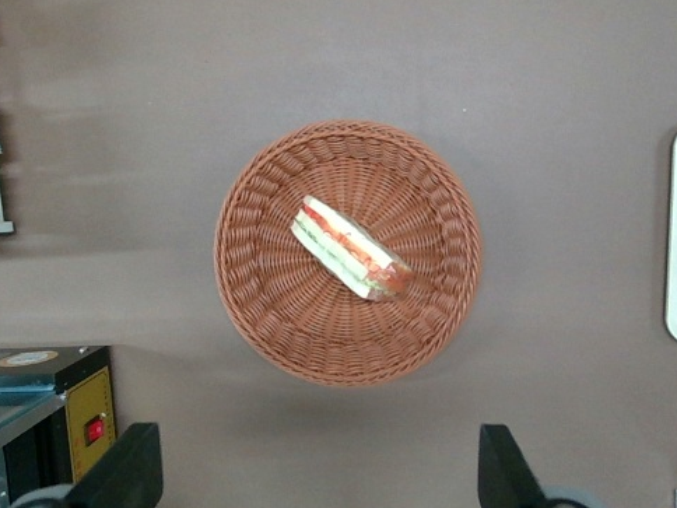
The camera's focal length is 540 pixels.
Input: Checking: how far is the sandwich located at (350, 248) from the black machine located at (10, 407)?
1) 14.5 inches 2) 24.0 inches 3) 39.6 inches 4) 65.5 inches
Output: 1)
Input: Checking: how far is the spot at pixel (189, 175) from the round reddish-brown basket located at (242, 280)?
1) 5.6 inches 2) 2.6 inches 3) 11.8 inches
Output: 1)
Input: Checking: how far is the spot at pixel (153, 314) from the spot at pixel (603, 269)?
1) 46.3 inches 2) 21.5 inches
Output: 2)
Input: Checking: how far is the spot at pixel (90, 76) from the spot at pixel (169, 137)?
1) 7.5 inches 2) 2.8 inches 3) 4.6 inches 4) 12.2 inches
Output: 3)
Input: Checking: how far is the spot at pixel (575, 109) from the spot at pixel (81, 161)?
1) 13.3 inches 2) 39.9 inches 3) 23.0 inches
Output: 3)
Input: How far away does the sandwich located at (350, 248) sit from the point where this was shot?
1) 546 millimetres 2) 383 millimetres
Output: 1)
